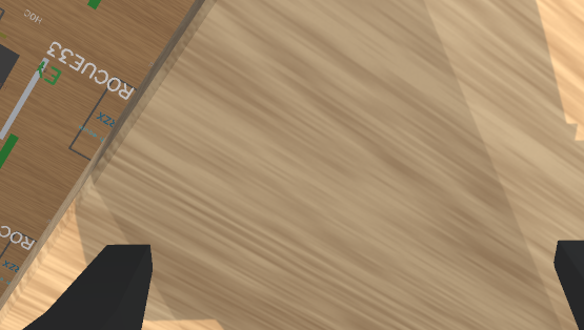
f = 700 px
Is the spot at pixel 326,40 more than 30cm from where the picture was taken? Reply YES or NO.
NO.

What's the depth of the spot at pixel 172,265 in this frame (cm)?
18.6cm.

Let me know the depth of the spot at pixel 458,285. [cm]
19.3cm.

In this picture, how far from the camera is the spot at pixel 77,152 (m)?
1.180m.

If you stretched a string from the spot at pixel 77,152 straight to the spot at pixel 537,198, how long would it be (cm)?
108.6cm.

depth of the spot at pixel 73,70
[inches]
43.7in.

